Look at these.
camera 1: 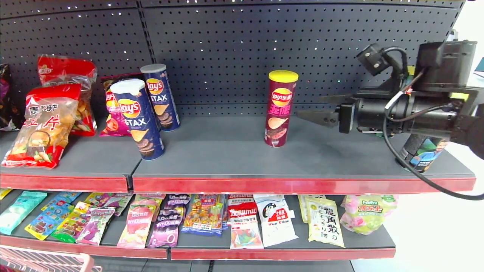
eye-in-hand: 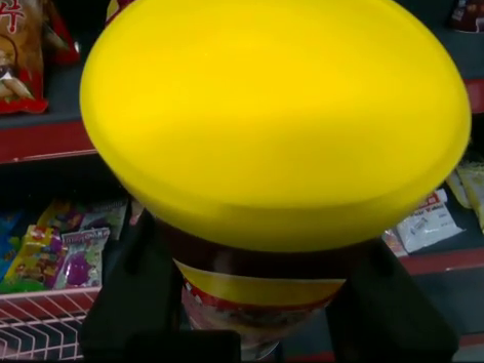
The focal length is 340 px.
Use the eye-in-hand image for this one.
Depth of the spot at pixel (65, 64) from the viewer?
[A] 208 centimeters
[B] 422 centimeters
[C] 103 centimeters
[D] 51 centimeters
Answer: [D]
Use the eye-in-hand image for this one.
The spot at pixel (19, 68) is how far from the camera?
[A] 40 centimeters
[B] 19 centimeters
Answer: [A]
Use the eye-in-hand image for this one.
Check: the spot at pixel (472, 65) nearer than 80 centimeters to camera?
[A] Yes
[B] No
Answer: [A]
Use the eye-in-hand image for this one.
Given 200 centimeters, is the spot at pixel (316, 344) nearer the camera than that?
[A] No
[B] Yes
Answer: [B]
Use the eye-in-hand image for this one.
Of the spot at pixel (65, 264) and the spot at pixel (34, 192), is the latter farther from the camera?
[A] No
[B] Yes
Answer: [B]
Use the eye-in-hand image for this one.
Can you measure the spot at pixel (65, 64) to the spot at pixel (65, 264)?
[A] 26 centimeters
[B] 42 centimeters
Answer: [B]
